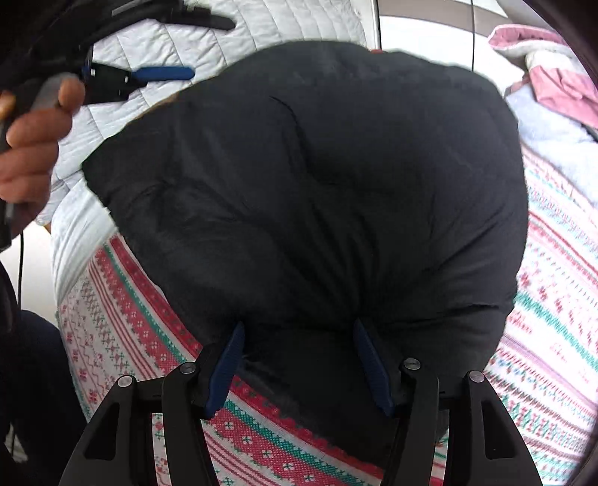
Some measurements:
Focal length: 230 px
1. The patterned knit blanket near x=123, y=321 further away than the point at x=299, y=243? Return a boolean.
True
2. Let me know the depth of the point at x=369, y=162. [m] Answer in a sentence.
From the lens, the point at x=369, y=162 is about 0.112 m away.
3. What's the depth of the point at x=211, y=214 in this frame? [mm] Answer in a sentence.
The point at x=211, y=214 appears at a camera distance of 121 mm.
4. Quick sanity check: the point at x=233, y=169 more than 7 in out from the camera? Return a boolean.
False
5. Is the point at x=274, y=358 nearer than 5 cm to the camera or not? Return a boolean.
False
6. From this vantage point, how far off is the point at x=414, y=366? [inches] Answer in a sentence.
The camera sees the point at x=414, y=366 at a depth of 2.8 in.
